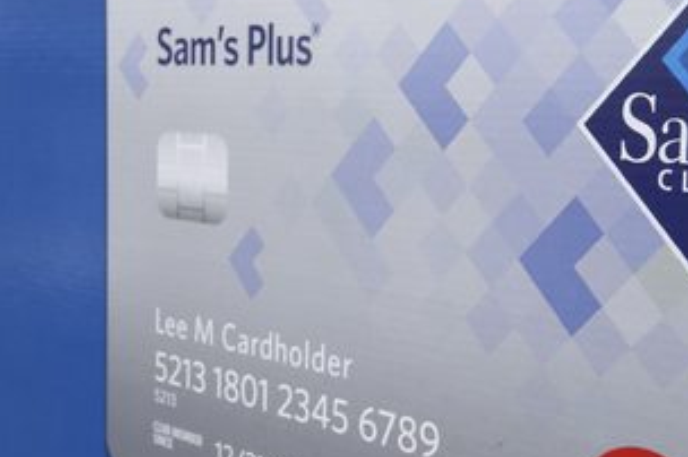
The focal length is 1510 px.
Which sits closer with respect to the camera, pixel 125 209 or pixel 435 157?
pixel 435 157

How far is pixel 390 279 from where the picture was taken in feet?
3.84

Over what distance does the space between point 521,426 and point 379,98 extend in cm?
27

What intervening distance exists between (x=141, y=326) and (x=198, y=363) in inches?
3.4

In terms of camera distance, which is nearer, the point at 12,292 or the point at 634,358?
the point at 634,358

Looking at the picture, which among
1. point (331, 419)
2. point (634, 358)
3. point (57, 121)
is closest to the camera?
point (634, 358)

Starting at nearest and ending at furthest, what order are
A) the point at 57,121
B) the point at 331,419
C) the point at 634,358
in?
the point at 634,358 < the point at 331,419 < the point at 57,121

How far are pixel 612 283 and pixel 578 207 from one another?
0.06m

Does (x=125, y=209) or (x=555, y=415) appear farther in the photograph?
(x=125, y=209)

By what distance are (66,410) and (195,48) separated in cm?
42

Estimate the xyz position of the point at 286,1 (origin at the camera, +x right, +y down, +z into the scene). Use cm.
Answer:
(-5, -18, 123)

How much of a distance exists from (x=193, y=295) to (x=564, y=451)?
0.42m

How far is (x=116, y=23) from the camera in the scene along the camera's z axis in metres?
1.39

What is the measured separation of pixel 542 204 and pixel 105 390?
569 millimetres

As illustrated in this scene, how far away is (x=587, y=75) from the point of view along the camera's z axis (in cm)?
102

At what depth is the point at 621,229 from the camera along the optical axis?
1.01 meters

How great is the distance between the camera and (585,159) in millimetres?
1026

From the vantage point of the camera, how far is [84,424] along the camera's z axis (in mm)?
1491

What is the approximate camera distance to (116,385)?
1432 millimetres

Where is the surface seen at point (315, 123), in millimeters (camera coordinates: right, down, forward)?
(-23, -84, 1220)

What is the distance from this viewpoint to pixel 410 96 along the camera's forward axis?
1.14 metres

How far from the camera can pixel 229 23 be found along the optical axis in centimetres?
128

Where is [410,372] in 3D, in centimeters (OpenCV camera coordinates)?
(5, 11, 116)
